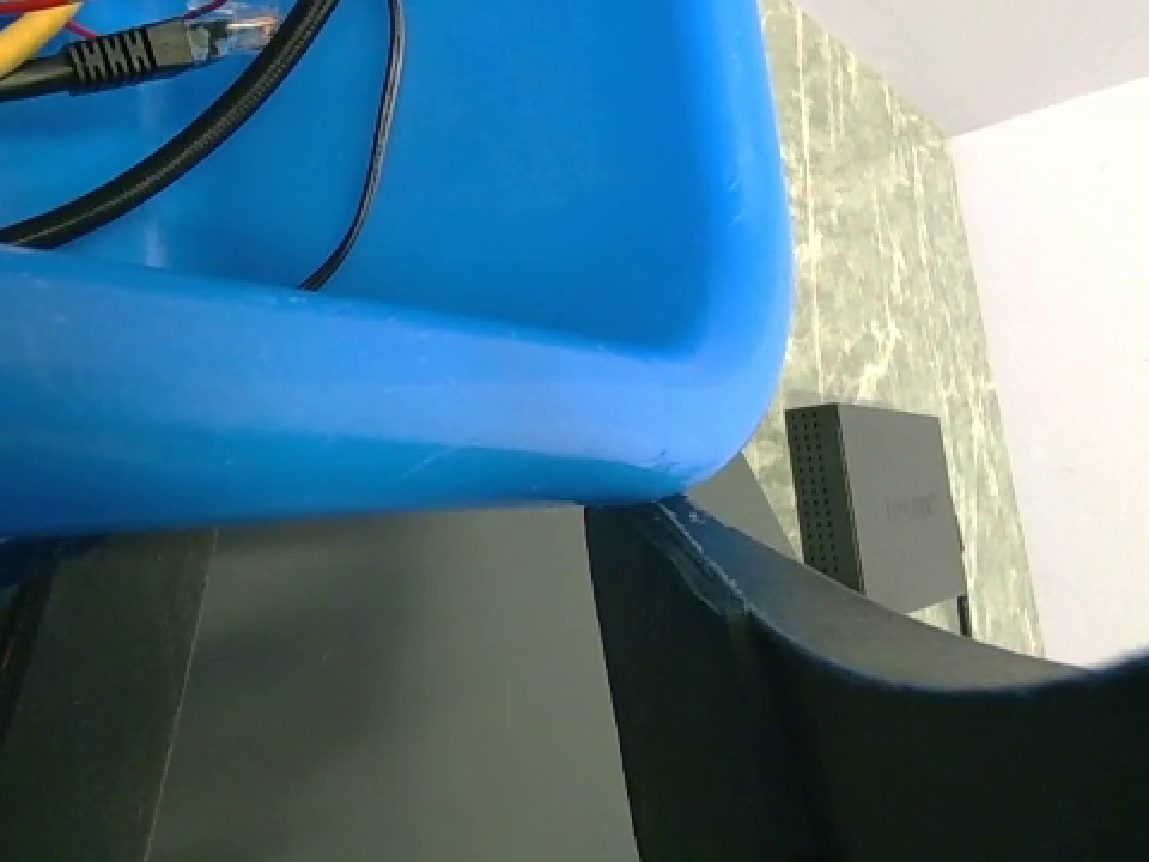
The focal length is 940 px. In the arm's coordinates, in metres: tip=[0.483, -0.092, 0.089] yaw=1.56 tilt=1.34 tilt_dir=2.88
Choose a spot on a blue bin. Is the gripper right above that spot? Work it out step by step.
Blue bin: at (393, 389)
Where the gripper would land: (400, 457)
Gap right in the image ≈ -0.051 m
Gap up in the image ≈ -0.012 m (measured in the arm's xy plane; from this camera angle, the point appears above the landing spot)
Image right, in the arm's axes = (cos(yaw), sin(yaw)) = (cos(1.56), sin(1.56)) = (0.011, 1.000)
Image up, in the arm's axes = (-sin(yaw), cos(yaw)) = (-1.000, 0.011)
Move = gap right * image right + gap up * image up = -0.051 * (0.011, 1.000) + (-0.012) * (-1.000, 0.011) = (0.011, -0.051) m
New position = tip + move = (0.483, -0.092) + (0.011, -0.051) = (0.494, -0.143) m
Length of the move = sqrt(0.011^2 + (-0.051)^2) = 0.052 m
Lined up (within 0.02 m)? 0.052 >= 0.02, so no
